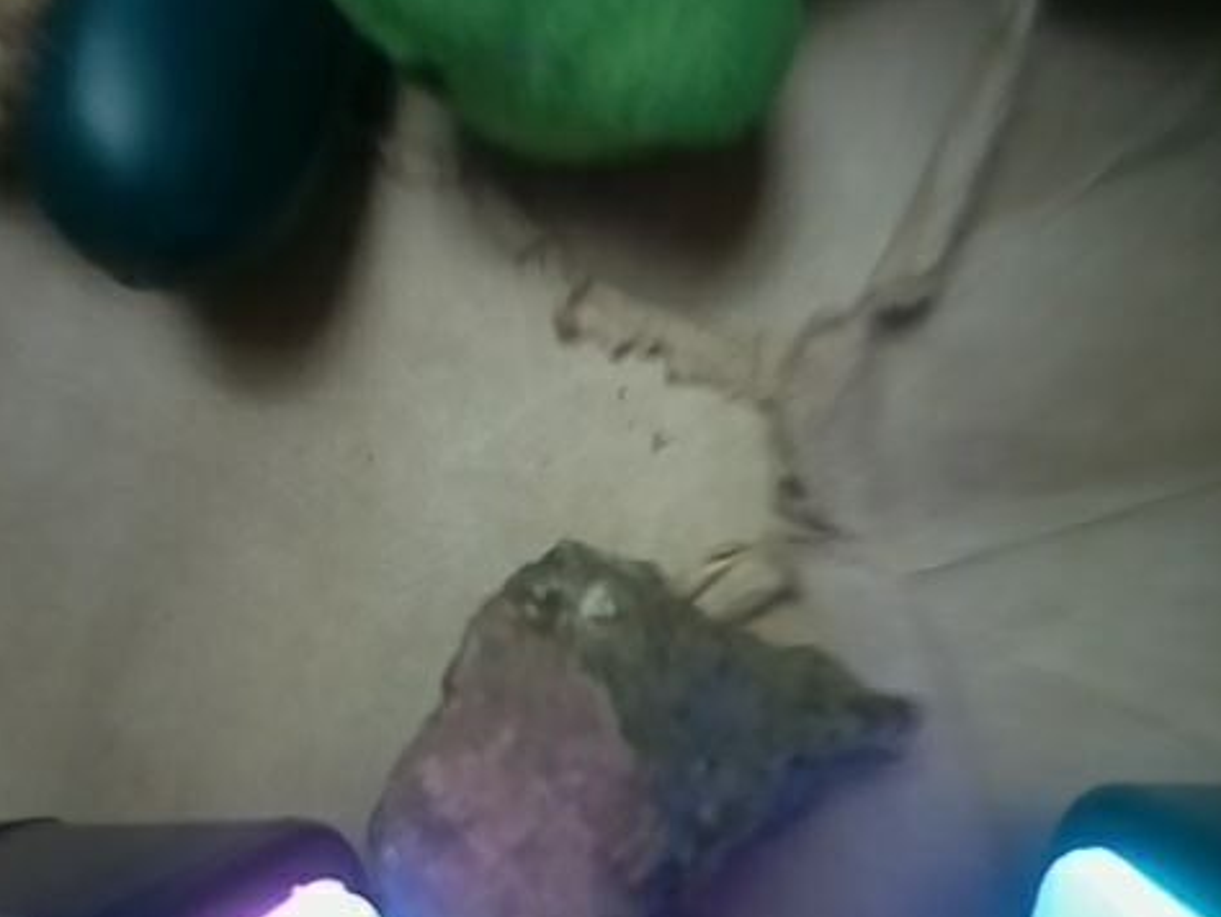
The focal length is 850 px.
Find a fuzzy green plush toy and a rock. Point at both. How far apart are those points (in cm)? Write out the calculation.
Fuzzy green plush toy: at (570, 50), depth ≈ 5.6 cm
Rock: at (616, 737), depth ≈ 5.3 cm
Difference in the image plane ≈ 4.6 cm
Depth difference = 5.6 − 5.3 = 0.3 cm
Distance = √(difference in the image plane² + depth difference²) = √(4.6² + 0.3²) = 4.6 cm
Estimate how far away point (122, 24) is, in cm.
6.0
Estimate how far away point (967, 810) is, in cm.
7.5
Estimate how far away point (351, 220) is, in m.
0.082
